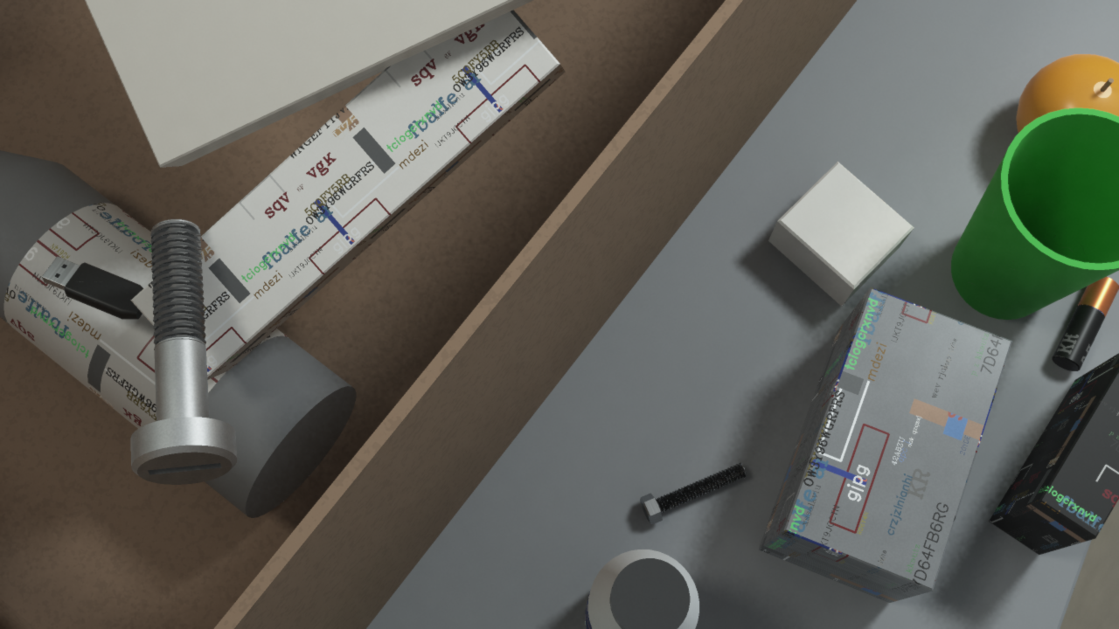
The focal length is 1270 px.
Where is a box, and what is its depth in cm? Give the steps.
Pixel: (886, 448)
Opposite edges: (841, 582), (938, 312)
Span in the image = √((938 − 841)² + (582 − 312)²) = 287 px
Actual span ≈ 13.3 cm
Distance from the camera = focal length × actual span ÷ span in the image = 1270 × 13.3 ÷ 287 = 58.9 cm
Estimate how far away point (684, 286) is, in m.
0.658
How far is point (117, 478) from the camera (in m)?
0.627
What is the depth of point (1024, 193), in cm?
63.0
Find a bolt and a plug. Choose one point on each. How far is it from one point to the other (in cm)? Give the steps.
Bolt: at (180, 370), depth ≈ 48.1 cm
Plug: at (94, 287), depth ≈ 54.6 cm
Offset across the image ≈ 6.5 cm
Depth offset = 54.6 − 48.1 = 6.5 cm
Distance = √(offset across the image² + depth offset²) = √(6.5² + 6.5²) = 9.2 cm
